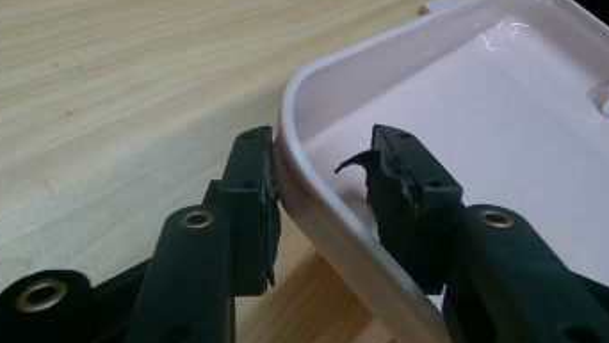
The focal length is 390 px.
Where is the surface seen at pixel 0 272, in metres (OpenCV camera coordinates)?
(-0.117, 0.039, 0.145)

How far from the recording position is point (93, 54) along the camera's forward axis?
20.5 centimetres

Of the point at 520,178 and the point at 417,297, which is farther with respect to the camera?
the point at 520,178

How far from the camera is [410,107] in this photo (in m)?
0.20

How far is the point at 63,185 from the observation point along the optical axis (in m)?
0.17

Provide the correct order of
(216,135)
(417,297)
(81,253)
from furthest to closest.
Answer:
(216,135)
(81,253)
(417,297)

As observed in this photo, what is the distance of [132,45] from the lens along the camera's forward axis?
0.22 m

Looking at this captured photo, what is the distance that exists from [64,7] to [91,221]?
0.13 m

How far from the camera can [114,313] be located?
6.4 centimetres

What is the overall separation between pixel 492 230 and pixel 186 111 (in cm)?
17.8

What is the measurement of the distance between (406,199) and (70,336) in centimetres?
6.8

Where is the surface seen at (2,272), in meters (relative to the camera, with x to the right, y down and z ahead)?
(-0.116, 0.039, 0.145)

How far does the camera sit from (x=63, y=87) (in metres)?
0.19

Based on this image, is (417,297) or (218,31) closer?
(417,297)

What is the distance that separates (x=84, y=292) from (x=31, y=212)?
128mm

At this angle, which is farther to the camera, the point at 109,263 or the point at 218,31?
the point at 218,31

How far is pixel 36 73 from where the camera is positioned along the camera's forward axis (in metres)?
0.19

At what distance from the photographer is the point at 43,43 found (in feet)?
0.64

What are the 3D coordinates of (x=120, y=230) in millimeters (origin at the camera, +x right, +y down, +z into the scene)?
(-82, 26, 170)

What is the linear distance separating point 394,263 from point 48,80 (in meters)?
0.19

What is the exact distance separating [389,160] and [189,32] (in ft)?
0.61

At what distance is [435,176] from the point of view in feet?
0.28

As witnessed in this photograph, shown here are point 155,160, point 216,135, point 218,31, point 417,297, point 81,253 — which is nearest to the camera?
point 417,297
